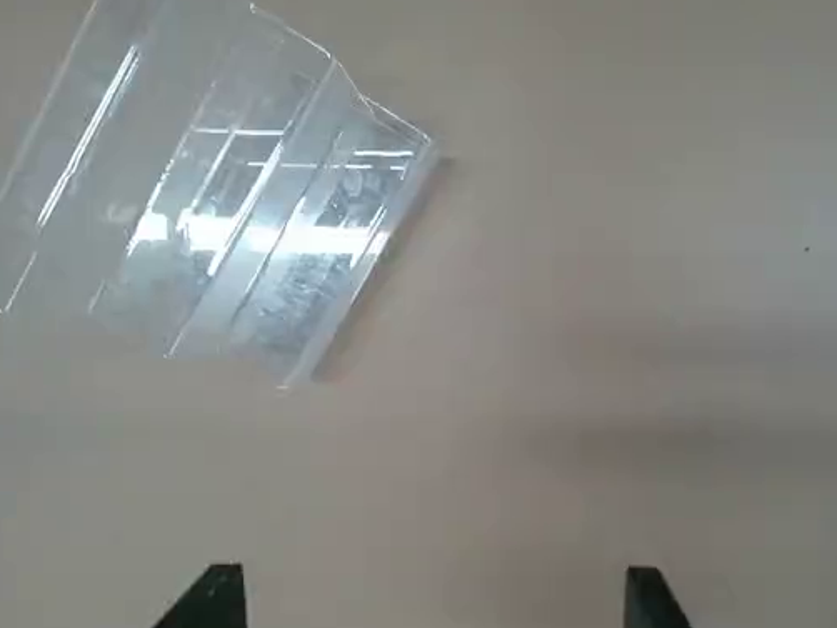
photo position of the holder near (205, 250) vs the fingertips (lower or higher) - higher
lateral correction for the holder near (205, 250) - left
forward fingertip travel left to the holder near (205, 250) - 31.6cm
